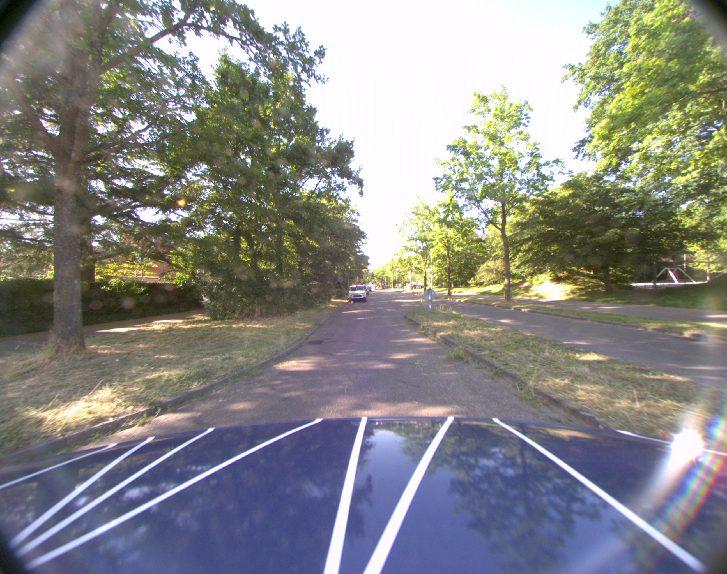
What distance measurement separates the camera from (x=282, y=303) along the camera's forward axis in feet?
40.2

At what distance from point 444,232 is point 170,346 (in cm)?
2636

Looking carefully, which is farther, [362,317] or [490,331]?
[362,317]

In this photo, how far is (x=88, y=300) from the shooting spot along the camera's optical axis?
44.0ft

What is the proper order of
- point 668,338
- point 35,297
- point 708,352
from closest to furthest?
point 708,352
point 668,338
point 35,297

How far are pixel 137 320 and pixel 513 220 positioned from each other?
90.0 ft

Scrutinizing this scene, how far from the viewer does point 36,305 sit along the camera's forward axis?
36.6ft

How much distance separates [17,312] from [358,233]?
70.0ft

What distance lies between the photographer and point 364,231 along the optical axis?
2649cm

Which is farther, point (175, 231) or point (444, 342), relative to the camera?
point (175, 231)

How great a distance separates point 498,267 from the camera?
33.6 m

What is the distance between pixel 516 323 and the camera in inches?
405

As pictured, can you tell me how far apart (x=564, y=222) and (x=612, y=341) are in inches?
495

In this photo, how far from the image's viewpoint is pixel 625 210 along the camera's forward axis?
505 inches

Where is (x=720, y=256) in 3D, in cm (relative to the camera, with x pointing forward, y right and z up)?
(1733, 2411, 228)

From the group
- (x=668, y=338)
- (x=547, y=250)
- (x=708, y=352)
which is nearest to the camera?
(x=708, y=352)

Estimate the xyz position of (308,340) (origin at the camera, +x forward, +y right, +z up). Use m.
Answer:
(8.22, -1.81, -1.65)

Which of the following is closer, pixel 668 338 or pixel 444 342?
pixel 444 342

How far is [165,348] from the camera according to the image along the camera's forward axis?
6.88 metres

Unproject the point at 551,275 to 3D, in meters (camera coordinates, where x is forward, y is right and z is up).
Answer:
(24.15, 17.67, 1.37)

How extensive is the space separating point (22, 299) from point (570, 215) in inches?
1216

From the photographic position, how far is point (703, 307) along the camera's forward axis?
37.6 feet

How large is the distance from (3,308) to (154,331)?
6.02 m
